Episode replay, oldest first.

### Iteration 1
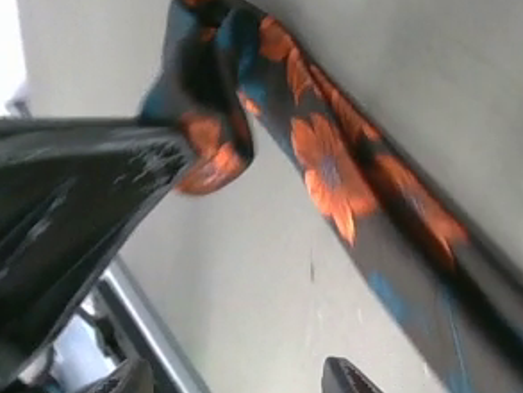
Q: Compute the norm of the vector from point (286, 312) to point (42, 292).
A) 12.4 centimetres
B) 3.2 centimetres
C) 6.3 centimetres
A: A
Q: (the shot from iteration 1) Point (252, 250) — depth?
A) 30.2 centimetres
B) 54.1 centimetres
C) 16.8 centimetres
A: A

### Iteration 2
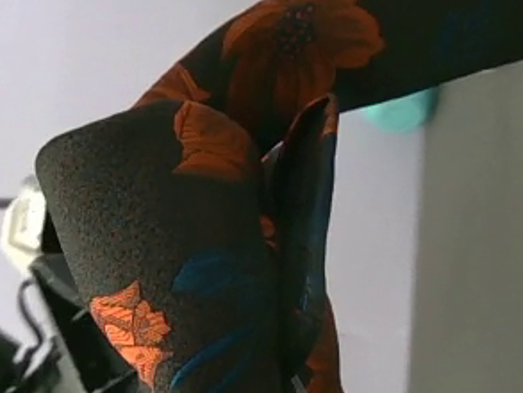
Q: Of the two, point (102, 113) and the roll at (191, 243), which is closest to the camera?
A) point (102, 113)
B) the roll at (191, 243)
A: B
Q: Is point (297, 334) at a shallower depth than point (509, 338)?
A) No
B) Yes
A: B
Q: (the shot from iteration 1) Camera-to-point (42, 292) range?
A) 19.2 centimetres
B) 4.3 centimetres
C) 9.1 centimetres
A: A
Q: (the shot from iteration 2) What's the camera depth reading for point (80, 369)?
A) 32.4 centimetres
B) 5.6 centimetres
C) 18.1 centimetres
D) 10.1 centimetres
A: A
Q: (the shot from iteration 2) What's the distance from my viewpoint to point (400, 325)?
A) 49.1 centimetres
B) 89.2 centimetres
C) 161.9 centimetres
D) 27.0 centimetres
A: B
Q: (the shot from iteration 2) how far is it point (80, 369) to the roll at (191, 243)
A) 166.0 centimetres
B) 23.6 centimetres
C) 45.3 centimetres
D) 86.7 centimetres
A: B
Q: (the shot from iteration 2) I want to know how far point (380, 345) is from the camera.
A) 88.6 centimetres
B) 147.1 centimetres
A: A
